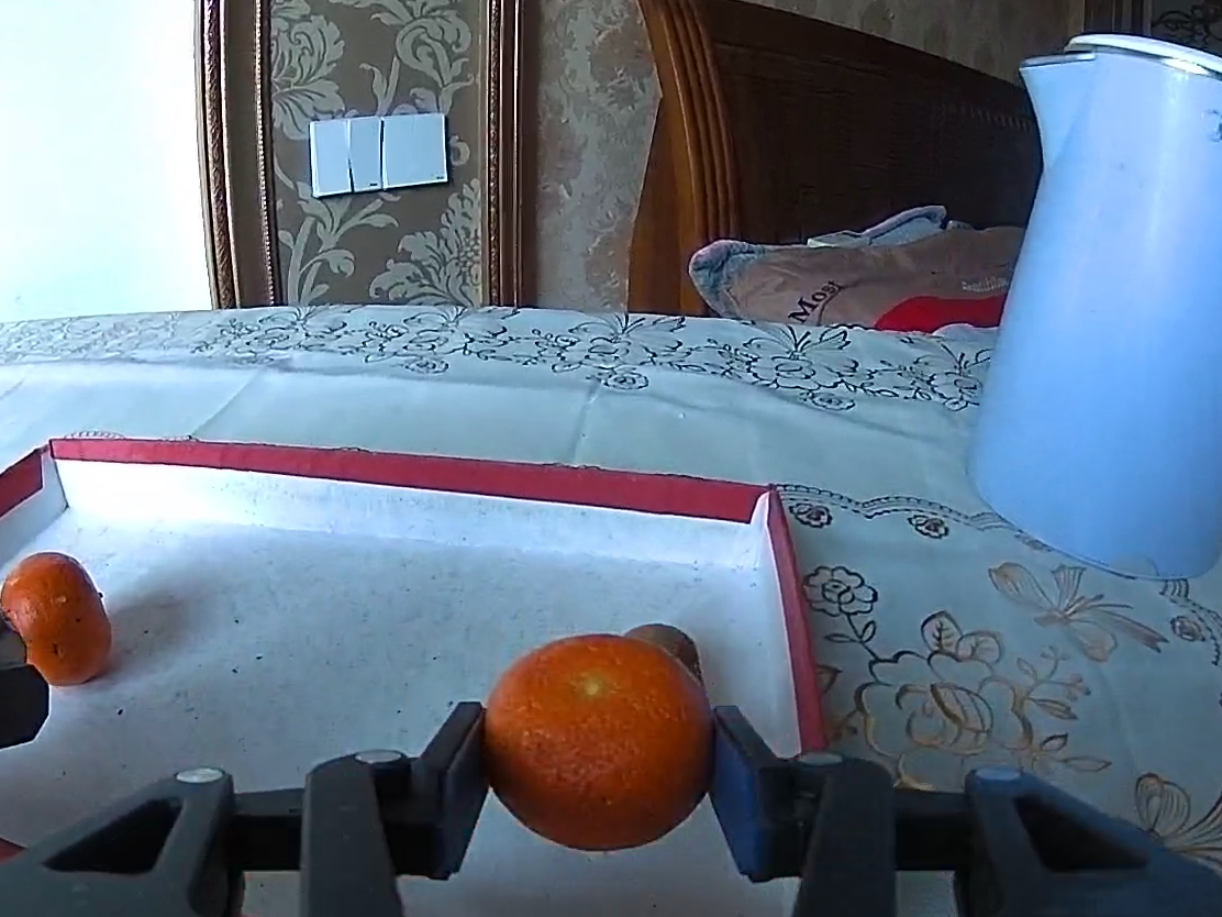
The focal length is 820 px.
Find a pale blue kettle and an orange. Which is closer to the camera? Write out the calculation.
Pale blue kettle: at (1130, 398), depth ≈ 29.1 cm
Orange: at (599, 726), depth ≈ 12.4 cm
Depths: 12.4 < 29.1
Closer: orange
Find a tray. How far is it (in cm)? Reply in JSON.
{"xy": [300, 606], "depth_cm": 27.2}
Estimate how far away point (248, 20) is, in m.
0.702
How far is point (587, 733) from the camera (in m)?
0.123
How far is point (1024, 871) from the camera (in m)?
0.064
